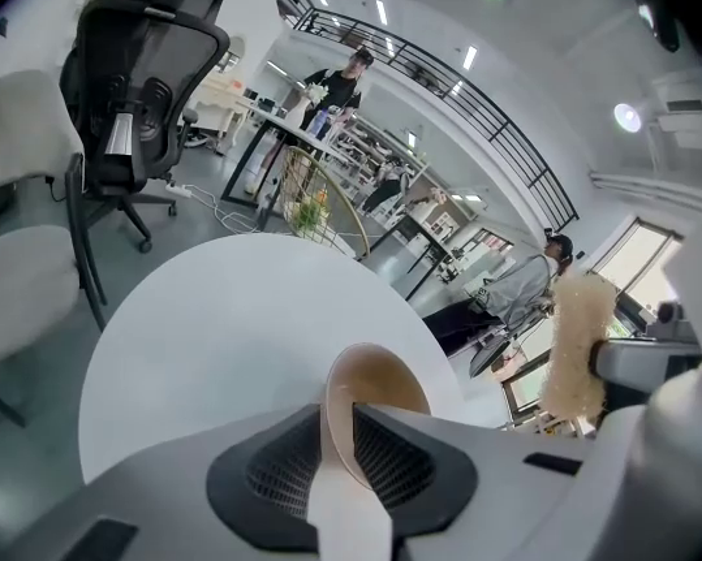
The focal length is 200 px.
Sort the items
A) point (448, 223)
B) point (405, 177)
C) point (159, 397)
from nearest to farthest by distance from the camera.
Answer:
point (159, 397)
point (405, 177)
point (448, 223)

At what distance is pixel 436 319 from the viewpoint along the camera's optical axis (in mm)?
1585

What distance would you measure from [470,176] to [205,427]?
5155 millimetres

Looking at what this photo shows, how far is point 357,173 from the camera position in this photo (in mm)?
3862

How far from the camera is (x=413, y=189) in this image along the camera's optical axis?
4.17m

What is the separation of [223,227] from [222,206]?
288 millimetres

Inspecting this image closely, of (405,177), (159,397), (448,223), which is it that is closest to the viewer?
(159,397)

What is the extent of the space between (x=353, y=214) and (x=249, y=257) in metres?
0.44

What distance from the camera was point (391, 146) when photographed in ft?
12.41

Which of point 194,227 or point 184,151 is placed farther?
point 184,151

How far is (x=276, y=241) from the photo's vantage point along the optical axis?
0.26 metres

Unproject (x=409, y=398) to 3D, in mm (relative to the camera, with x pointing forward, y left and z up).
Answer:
(146, -51, -99)

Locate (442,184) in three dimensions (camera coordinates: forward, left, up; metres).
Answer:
(4.459, -2.228, 2.378)

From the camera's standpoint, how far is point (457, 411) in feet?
0.95

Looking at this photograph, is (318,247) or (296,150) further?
(296,150)

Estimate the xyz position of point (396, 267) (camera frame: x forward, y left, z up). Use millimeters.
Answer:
(3033, -705, 206)

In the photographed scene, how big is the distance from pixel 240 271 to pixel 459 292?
4.66 metres

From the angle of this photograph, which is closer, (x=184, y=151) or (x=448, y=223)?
(x=184, y=151)

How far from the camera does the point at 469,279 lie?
4116 mm

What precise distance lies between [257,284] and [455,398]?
385 mm

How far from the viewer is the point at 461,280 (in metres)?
4.21

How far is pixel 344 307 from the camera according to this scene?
270mm

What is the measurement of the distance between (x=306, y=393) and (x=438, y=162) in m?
5.22
